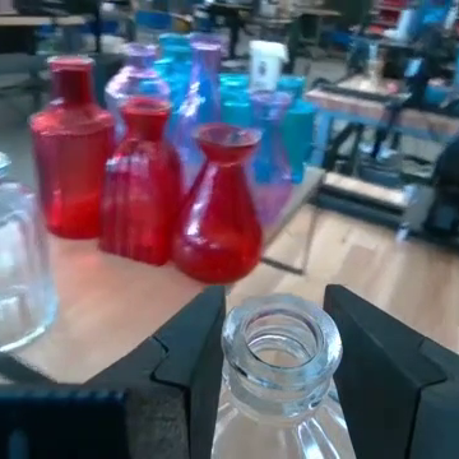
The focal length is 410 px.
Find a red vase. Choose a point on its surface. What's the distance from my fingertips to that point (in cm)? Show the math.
Where the fingertips would meet: at (281, 305), depth ≈ 11.0 cm
Red vase: at (219, 235), depth ≈ 27.4 cm
Forward = object depth - fingertip depth = 27.4 - 11.0 = 16.4 cm
Right of the fingertips ≈ -2.6 cm
Down from the fingertips ≈ -1.8 cm
Distance = √(forward² + right² + down²) = √(16.4² + (-2.6)² + (-1.8)²) = 16.7 cm
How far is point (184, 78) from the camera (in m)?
0.447
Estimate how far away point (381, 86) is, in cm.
201.5
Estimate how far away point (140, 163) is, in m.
0.280
